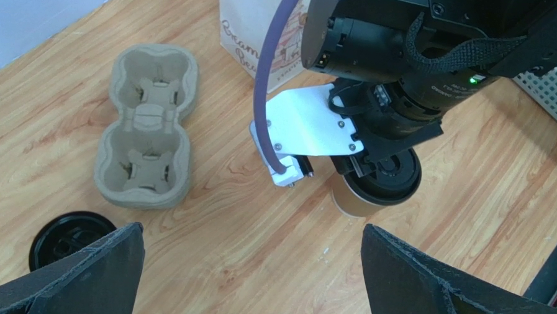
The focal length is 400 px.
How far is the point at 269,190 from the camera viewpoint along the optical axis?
522 mm

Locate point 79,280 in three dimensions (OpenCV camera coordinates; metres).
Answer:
(-0.047, 0.029, 0.089)

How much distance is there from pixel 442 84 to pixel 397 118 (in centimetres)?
5.6

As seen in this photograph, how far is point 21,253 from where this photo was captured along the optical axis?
447mm

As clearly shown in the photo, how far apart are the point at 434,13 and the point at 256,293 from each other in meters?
0.358

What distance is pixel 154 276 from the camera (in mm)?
457

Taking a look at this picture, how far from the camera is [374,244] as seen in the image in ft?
0.436

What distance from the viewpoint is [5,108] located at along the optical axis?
1.717ft

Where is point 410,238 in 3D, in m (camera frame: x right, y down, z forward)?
(0.168, 0.104, 0.518)

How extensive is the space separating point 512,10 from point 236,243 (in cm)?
37.3

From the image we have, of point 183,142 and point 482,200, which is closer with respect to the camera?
point 183,142

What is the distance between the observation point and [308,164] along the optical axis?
313 mm

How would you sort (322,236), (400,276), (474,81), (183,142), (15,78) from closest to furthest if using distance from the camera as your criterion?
(400,276) → (474,81) → (183,142) → (322,236) → (15,78)

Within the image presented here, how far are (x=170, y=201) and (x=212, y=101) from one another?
183mm

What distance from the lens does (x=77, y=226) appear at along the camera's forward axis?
39.3 centimetres

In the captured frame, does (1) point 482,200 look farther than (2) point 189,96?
Yes

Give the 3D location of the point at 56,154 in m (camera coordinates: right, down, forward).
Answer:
(-0.289, -0.004, 0.505)

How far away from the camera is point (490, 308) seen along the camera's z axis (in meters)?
0.075

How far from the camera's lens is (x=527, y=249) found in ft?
1.746

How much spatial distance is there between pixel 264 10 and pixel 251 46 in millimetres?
74

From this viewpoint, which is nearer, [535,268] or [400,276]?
[400,276]

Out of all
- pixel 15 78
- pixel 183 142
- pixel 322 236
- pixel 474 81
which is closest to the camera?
pixel 474 81

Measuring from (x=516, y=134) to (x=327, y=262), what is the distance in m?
0.348
